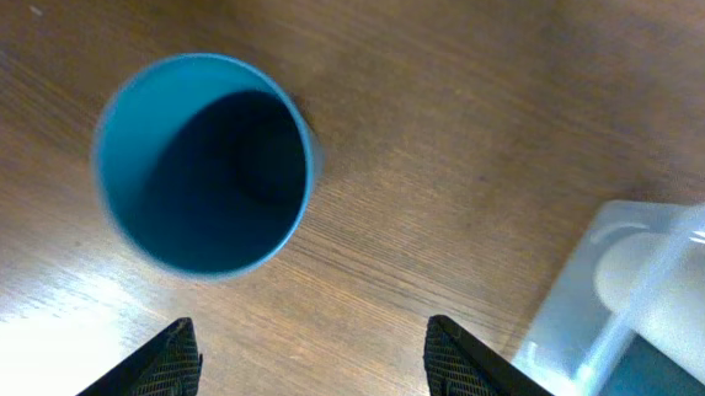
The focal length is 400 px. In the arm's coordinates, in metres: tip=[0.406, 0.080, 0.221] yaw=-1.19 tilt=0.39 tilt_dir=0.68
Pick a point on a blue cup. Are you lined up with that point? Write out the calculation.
Blue cup: pixel (209, 153)
Where the gripper would land: (349, 215)
Gap right in the image: about -0.095 m
Gap up in the image: about 0.048 m
Image right, in the arm's axes = (cos(yaw), sin(yaw)) = (cos(-1.19), sin(-1.19)) = (0.372, -0.928)
Image up, in the arm's axes = (-sin(yaw), cos(yaw)) = (0.928, 0.372)
Move = gap right * image right + gap up * image up = -0.095 * (0.372, -0.928) + 0.048 * (0.928, 0.372) = (0.009, 0.106) m
Goal = tip + move = (0.406, 0.080) + (0.009, 0.106) = (0.415, 0.186) m
Distance to move = sqrt(0.009^2 + 0.106^2) = 0.106 m
Lined up (within 0.02 m)? 0.106 >= 0.02, so no
